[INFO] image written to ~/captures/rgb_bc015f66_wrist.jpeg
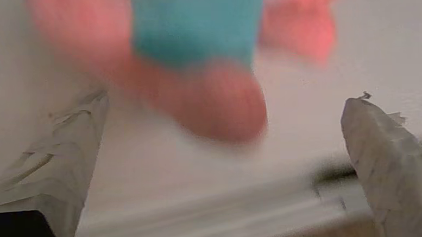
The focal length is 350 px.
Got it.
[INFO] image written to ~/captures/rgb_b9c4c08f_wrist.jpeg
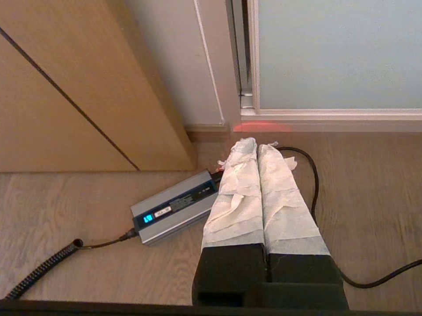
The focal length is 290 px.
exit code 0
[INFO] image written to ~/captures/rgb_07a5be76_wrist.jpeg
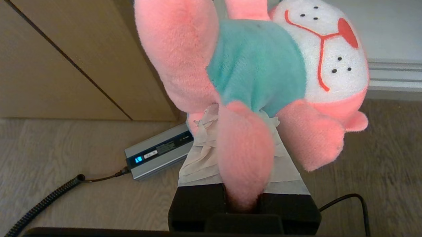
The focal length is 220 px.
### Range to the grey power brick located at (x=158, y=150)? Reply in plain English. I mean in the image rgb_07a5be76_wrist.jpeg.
I'd say 69.0 centimetres.

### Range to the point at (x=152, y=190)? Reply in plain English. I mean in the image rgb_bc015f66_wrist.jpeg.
I'd say 21.6 centimetres.

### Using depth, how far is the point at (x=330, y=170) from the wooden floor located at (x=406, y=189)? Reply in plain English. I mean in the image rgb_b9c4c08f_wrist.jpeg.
About 19.1 centimetres, straight-line.

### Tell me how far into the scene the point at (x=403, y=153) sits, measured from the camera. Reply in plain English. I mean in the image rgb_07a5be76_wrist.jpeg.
Approximately 70.0 centimetres.

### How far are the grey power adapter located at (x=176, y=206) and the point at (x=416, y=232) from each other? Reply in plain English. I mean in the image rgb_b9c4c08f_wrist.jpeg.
Estimated: 58.7 centimetres.

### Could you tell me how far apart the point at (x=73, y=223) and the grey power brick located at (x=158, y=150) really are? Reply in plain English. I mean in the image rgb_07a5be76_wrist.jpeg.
Roughly 34.3 centimetres.

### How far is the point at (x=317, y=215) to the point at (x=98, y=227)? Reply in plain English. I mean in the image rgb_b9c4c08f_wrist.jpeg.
58.2 centimetres or so.

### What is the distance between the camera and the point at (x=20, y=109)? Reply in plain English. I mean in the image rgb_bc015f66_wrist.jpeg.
Around 19.9 centimetres.

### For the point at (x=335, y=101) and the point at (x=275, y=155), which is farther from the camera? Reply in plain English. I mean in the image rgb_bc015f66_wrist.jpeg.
The point at (x=335, y=101) is the more distant one.

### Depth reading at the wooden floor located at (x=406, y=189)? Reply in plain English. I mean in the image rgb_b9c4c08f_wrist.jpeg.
That's 69.9 centimetres.

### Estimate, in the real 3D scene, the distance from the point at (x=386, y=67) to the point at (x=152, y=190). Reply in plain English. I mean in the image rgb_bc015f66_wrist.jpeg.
Looks like 24.4 centimetres.

